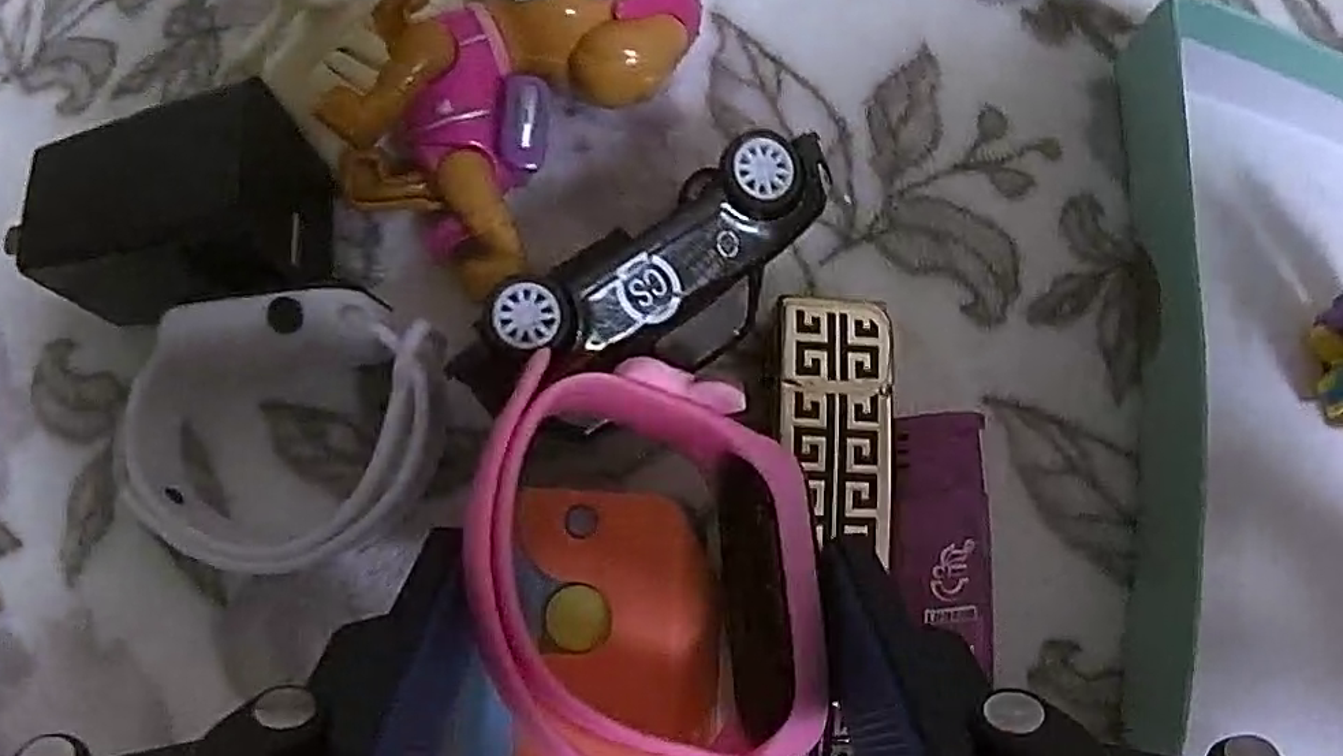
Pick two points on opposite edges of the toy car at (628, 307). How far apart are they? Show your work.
Actual size ≈ 6.5 cm
Opposite edges: (483, 399), (827, 184)
Size in the image = √((827 - 483)² + (399 - 184)²) = 406 px
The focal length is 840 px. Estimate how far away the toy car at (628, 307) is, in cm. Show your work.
Distance from the camera = focal length · actual size / size in the image = 840 · 6.5 / 406 = 13.4 cm
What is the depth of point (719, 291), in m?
0.130
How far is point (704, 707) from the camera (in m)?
0.118
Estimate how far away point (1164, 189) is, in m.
0.144
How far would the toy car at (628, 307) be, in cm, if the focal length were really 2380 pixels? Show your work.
Distance from the camera = focal length · actual size / size in the image = 2380 · 6.5 / 406 = 38.1 cm
